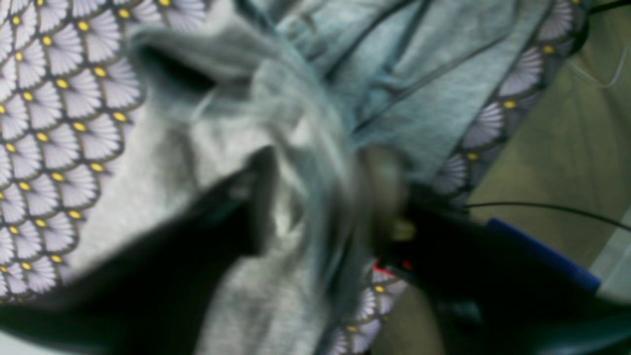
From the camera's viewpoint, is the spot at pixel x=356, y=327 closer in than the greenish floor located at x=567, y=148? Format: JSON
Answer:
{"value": true}
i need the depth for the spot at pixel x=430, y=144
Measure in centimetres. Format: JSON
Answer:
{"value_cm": 17.2}
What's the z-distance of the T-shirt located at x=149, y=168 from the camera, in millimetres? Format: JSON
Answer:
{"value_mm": 156}
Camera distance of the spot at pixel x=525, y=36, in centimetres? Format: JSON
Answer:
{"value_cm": 16.3}
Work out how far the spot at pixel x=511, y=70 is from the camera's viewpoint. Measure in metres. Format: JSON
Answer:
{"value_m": 0.170}
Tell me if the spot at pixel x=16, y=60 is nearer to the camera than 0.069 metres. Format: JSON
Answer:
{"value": false}
